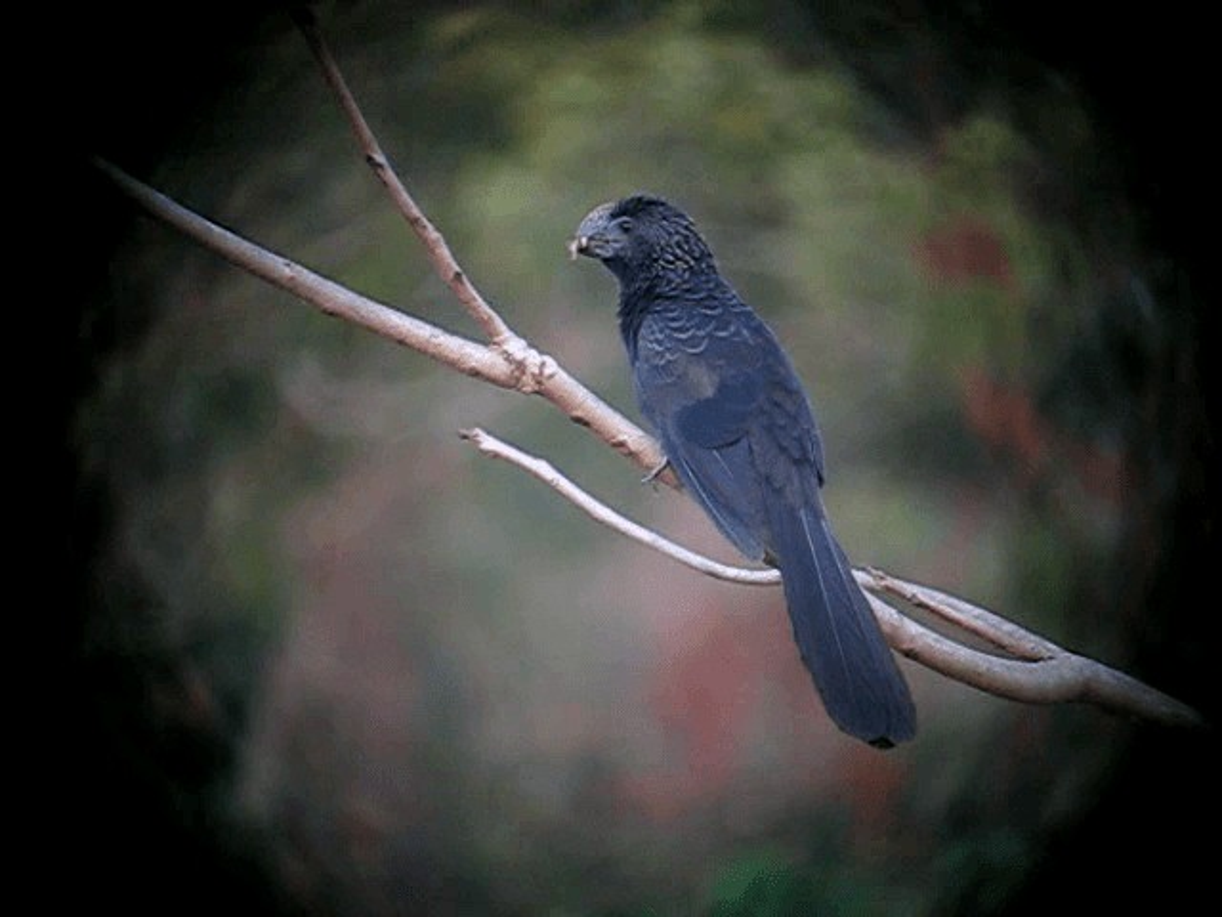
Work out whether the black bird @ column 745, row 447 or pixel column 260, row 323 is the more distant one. Pixel column 260, row 323
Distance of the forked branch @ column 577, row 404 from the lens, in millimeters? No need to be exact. ~1129 mm
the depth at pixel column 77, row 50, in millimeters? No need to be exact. ~1084 mm
